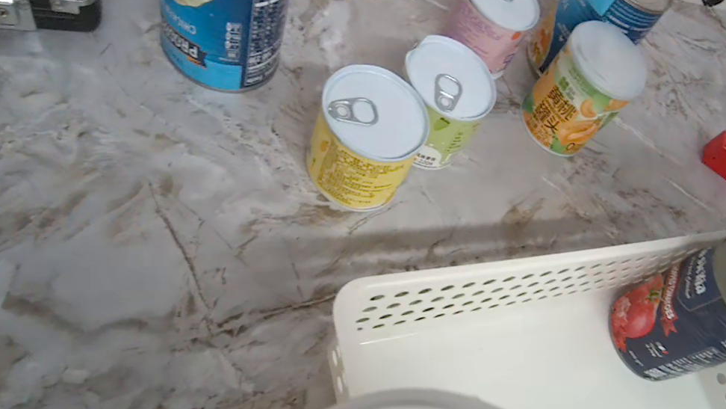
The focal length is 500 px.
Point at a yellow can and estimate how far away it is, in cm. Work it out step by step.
Location: (372, 125)
Opposite edges: (315, 126), (417, 151)
Span in the image = √((417 - 315)² + (151 - 126)²) = 105 px
Actual span ≈ 6.9 cm
Depth = focal length · actual span / span in the image = 500 · 6.9 / 105 = 32.9 cm
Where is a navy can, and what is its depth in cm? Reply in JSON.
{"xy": [715, 309], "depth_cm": 33.0}
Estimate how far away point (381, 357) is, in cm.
32.9
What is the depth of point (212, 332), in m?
0.30
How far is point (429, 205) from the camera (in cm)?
39.9
